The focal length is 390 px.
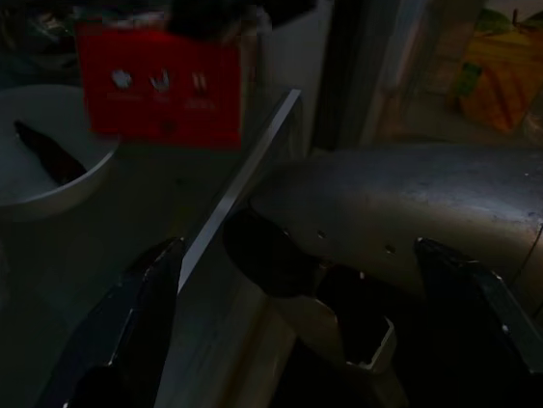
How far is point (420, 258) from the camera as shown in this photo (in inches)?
4.19

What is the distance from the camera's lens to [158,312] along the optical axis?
8.6cm

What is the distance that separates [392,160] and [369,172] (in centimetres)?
1.4

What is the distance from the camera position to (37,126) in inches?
14.81

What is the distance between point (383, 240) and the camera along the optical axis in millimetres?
221

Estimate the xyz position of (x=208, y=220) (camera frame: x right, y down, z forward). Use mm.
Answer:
(-55, 14, 348)

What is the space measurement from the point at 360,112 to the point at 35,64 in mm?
367

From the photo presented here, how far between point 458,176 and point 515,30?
22.5cm

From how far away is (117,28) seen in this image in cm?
24.0

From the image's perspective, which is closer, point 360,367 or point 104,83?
point 104,83

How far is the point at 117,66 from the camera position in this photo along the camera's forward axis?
254 millimetres

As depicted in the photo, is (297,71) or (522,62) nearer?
(522,62)

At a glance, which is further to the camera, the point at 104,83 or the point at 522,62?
the point at 522,62

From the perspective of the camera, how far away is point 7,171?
34.9 cm

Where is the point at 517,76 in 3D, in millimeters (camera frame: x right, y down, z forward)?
(227, -118, 355)

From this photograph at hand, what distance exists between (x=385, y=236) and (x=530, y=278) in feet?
0.236

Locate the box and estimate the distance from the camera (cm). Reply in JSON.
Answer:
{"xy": [160, 86], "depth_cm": 26.1}

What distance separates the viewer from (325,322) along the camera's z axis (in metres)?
0.337
